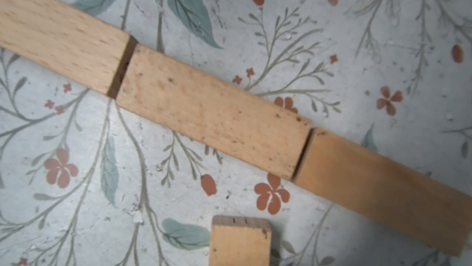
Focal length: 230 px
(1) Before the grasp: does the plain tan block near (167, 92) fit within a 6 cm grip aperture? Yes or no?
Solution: yes
